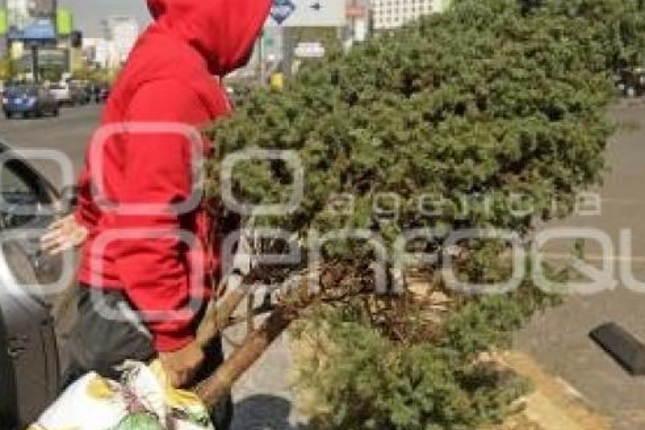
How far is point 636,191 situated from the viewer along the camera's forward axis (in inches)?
518

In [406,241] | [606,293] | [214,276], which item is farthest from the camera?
[606,293]

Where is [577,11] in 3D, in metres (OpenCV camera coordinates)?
(0.66, -0.52, 2.48)

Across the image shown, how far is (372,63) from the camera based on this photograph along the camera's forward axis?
2.32 meters

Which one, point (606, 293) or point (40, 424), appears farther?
point (606, 293)

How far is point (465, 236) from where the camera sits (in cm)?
222

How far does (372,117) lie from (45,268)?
203cm

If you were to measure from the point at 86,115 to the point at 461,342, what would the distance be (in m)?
41.4

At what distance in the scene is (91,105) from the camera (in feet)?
193

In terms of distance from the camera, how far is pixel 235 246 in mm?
2626

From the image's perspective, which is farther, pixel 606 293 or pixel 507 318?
pixel 606 293

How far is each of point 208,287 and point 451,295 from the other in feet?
2.13

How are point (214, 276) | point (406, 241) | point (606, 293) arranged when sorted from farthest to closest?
1. point (606, 293)
2. point (214, 276)
3. point (406, 241)

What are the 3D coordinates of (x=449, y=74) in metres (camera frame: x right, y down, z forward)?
(0.29, -0.32, 2.22)

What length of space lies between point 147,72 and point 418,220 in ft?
2.59

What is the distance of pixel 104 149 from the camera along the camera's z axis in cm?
255

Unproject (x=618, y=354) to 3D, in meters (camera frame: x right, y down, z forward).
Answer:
(1.68, 0.79, 5.46)

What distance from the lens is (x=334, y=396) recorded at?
3.20 meters

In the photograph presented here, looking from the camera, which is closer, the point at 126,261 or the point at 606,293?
the point at 126,261

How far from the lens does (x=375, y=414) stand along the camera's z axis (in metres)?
3.28

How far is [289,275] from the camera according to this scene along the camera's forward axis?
7.68 feet

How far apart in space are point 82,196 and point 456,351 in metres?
1.27

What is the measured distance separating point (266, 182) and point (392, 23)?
773 mm
